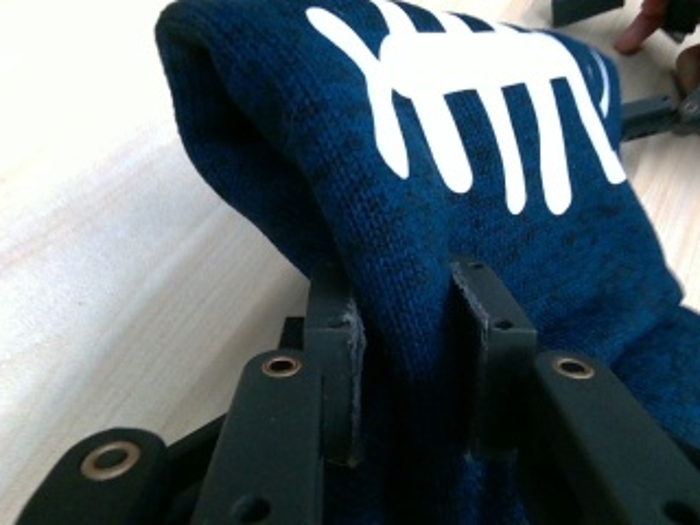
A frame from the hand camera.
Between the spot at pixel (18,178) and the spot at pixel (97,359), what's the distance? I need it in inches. 3 in.
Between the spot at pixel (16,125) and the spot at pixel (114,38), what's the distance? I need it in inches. 2 in.
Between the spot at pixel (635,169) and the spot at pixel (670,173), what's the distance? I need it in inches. 1 in.
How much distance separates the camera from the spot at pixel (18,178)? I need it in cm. 16 cm.
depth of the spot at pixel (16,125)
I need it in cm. 17 cm.
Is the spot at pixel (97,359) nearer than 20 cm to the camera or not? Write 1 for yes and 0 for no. 1
